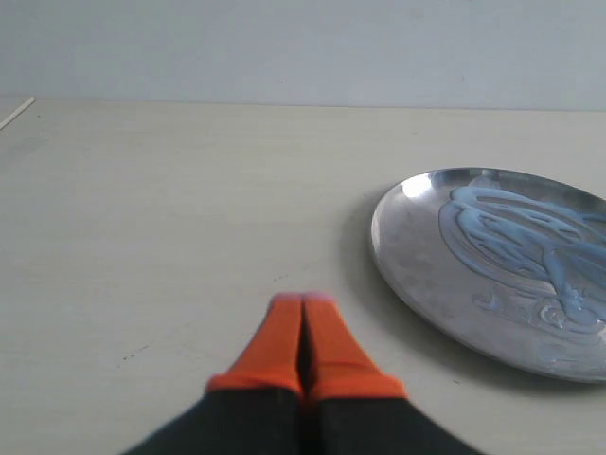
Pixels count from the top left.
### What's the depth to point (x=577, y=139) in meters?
Maybe 0.586 m.

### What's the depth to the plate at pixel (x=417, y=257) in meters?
Maybe 0.392 m.

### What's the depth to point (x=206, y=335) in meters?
Maybe 0.323 m.

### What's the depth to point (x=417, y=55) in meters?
Maybe 0.618 m.

